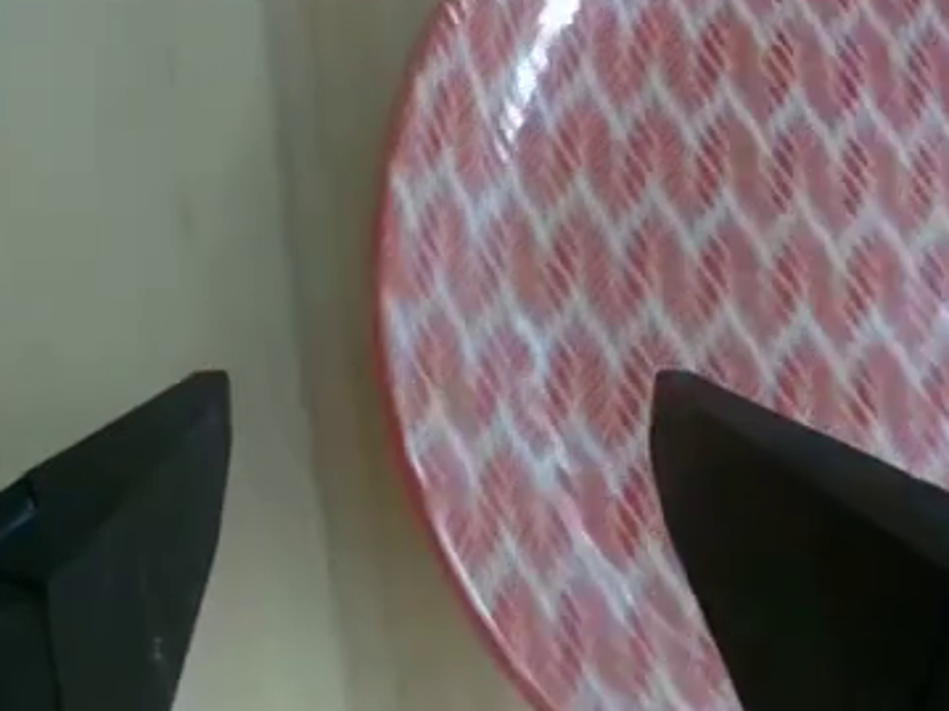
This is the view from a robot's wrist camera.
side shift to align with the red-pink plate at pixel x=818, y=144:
right by 78 mm
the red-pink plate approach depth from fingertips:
78 mm
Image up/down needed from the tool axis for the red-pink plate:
up
